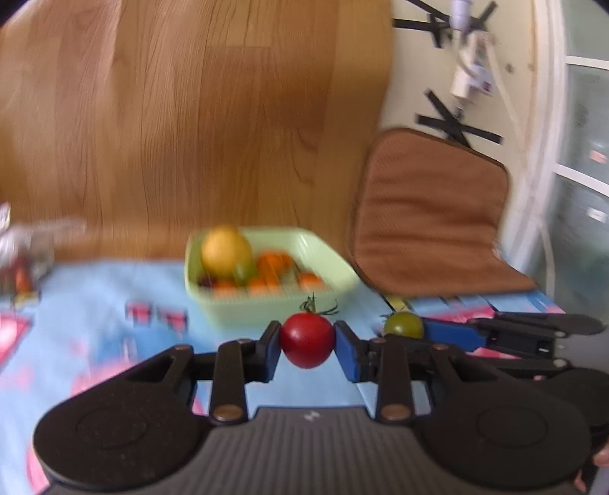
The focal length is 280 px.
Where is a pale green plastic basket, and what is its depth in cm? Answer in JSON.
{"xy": [242, 310], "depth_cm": 24.4}
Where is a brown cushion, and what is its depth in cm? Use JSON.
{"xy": [430, 205], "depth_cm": 46.6}
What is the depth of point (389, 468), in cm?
4.1
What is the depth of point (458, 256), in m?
0.489
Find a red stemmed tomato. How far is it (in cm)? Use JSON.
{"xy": [307, 337], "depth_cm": 14.3}
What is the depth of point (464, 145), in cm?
44.3
